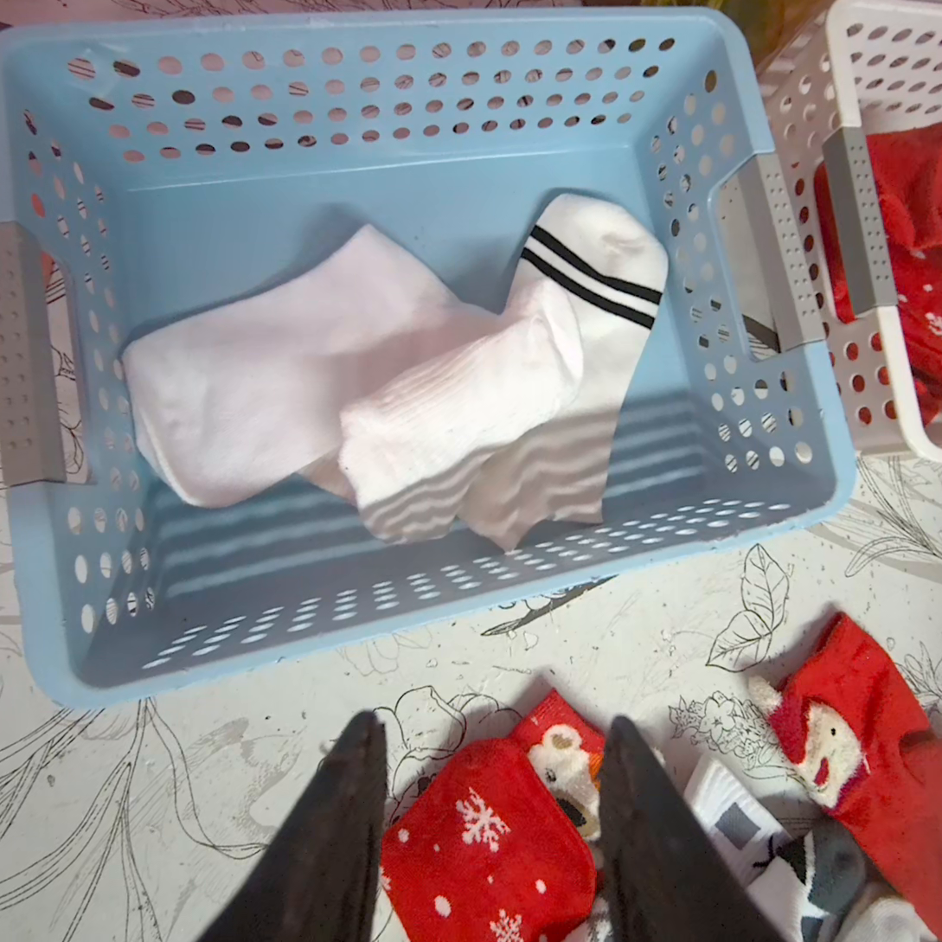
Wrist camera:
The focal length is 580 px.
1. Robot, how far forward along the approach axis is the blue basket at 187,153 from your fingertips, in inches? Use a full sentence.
The remaining forward travel before the fingers are even with the blue basket at 187,153 is 8.6 inches.
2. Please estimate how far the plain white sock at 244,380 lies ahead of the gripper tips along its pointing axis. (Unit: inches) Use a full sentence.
Ignoring sideways offset, the plain white sock at 244,380 is ahead of the fingertips along the gripper's axis by 6.8 inches.
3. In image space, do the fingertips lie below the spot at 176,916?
No.
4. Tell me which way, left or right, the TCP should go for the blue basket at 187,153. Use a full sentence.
Aligning the TCP with the blue basket at 187,153 requires a shift to the left.
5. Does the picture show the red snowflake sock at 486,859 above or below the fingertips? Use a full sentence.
The red snowflake sock at 486,859 appears below the fingertips in the picture.
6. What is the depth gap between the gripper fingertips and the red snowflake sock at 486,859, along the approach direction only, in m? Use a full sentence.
Along the gripper's pointing direction, the red snowflake sock at 486,859 lies ahead of the fingertips by 0.074 meters.
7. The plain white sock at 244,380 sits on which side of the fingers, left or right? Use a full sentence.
Aligning the TCP with the plain white sock at 244,380 requires a shift to the left.
